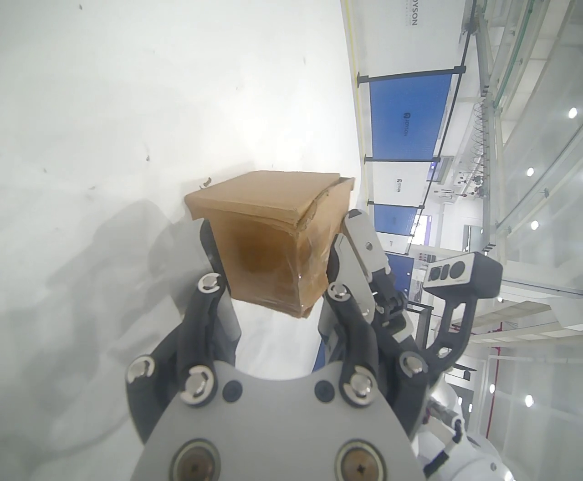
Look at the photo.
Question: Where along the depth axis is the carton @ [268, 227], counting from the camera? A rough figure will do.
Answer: 4 inches.

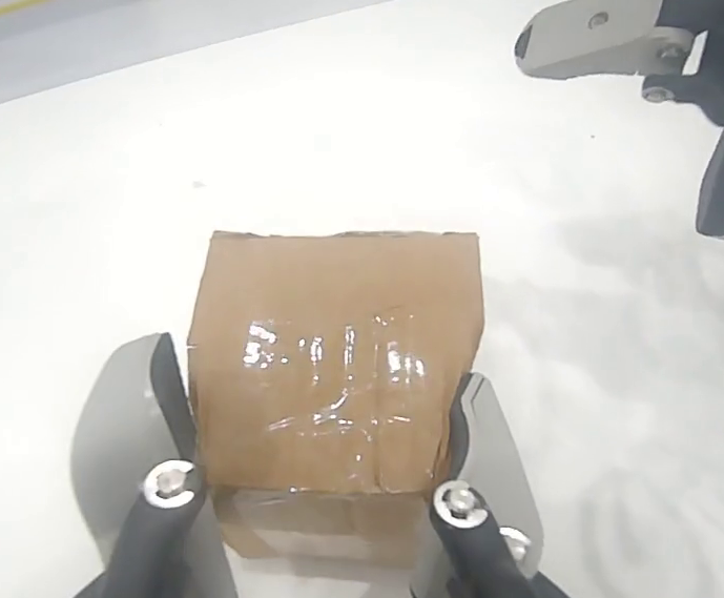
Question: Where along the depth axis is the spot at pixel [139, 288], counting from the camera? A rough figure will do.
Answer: 10 inches.

